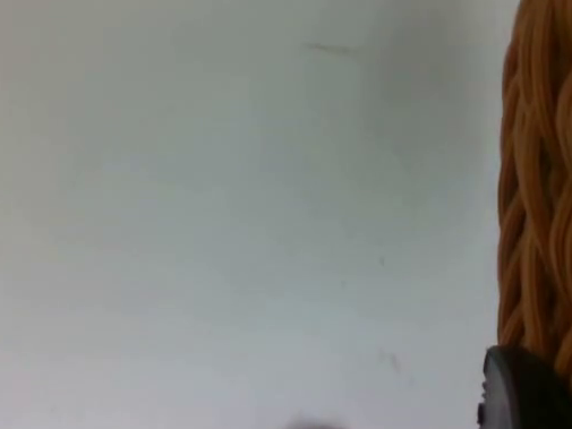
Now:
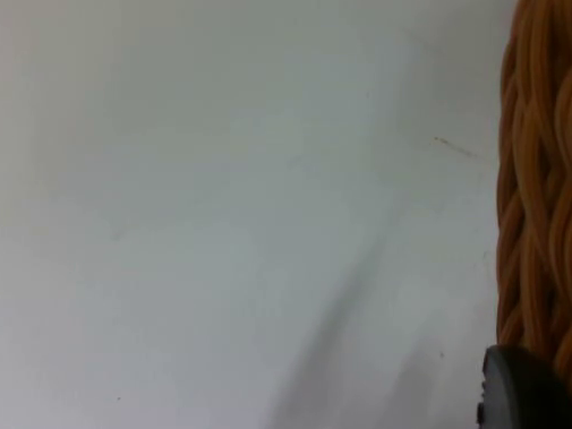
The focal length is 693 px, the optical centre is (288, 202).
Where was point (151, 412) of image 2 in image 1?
[96, 409]
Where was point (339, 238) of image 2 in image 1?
[242, 175]
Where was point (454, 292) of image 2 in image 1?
[382, 189]
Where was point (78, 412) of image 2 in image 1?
out of view
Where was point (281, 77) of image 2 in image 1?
[122, 30]
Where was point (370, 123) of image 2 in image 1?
[238, 48]
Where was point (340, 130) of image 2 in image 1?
[207, 65]
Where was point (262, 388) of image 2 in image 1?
[208, 348]
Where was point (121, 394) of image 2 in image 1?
[58, 402]
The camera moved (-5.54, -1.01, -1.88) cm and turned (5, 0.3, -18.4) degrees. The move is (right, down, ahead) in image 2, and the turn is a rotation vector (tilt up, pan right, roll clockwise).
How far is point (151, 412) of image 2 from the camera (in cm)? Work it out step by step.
In image 1: (96, 409)
Lens distortion: small
With the camera's turn undone = (96, 409) rotated by (-5, -0.3, 18.4) degrees = (20, 401)
Parallax in x = 20 - 151 = -131 px
Pixels from centre = 20 - 288 = -268 px
Depth = (focal length * move right - pixels from centre * move ahead) / parallax = (693 * (-5.54) - (-268) * (-1.88)) / (-131) = (-3839.22 - 503.84) / (-131) = -4343.06 / (-131) = 33.2 cm
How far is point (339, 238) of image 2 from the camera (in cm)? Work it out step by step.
In image 1: (242, 175)
Lens distortion: small
With the camera's turn undone = (242, 175) rotated by (-5, -0.3, 18.4) degrees = (240, 221)
Parallax in x = 240 - 339 = -99 px
Pixels from centre = 240 - 288 = -48 px
Depth = (focal length * move right - pixels from centre * move ahead) / parallax = (693 * (-5.54) - (-48) * (-1.88)) / (-99) = (-3839.22 - 90.24) / (-99) = -3929.46 / (-99) = 39.7 cm
